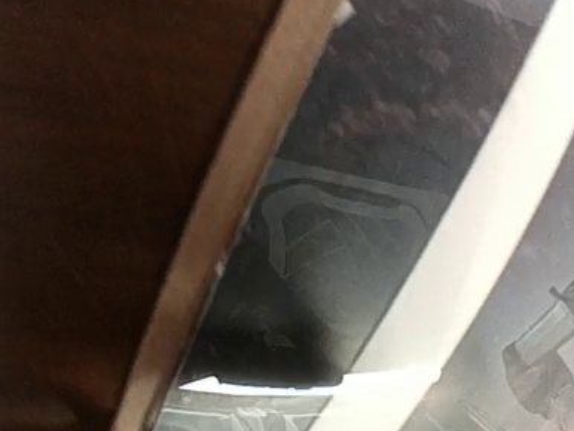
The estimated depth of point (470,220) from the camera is 111 mm.
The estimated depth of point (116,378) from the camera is 91 mm.
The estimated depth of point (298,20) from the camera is 86 mm.
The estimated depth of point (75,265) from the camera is 83 mm.
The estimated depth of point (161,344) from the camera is 93 mm.
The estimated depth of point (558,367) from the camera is 142 mm.
